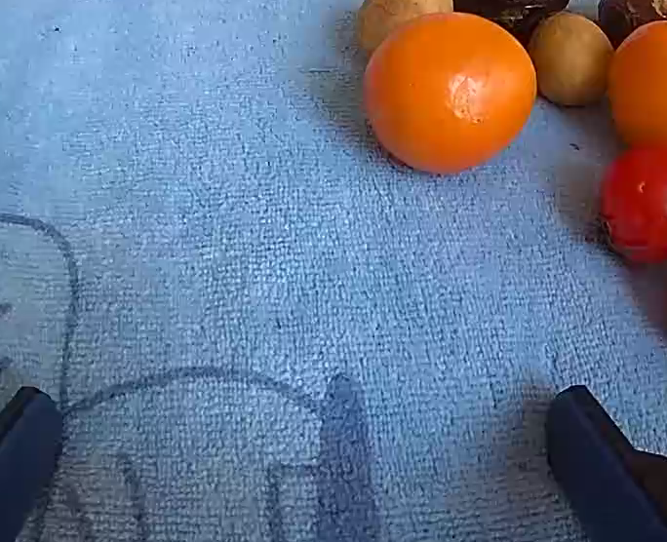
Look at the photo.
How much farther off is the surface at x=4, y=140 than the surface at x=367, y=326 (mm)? Estimated 22 mm.
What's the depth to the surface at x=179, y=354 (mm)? Its depth is about 116 mm.
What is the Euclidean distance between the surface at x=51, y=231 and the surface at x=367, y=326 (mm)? Roughly 76 mm.
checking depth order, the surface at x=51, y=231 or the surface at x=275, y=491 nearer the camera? The surface at x=275, y=491 is in front.
